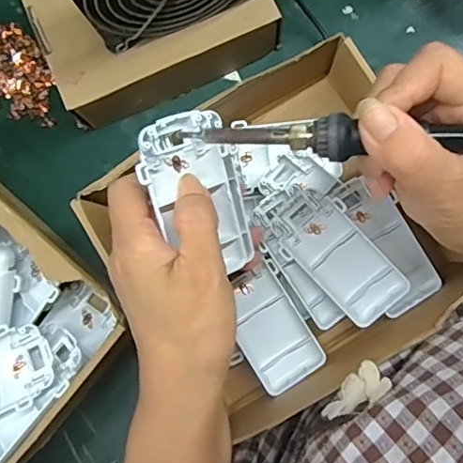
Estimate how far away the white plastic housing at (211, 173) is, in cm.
29.6
